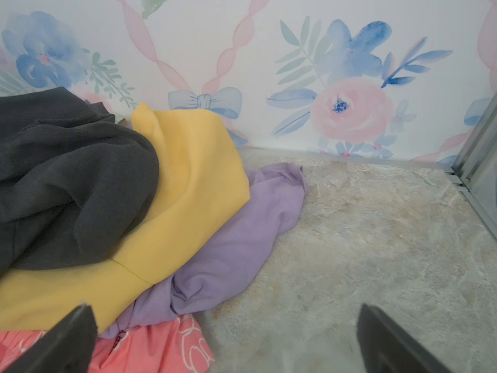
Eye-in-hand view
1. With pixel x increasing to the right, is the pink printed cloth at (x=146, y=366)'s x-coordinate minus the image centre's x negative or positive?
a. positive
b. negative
b. negative
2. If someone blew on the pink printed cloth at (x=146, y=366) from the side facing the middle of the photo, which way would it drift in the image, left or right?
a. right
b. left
b. left
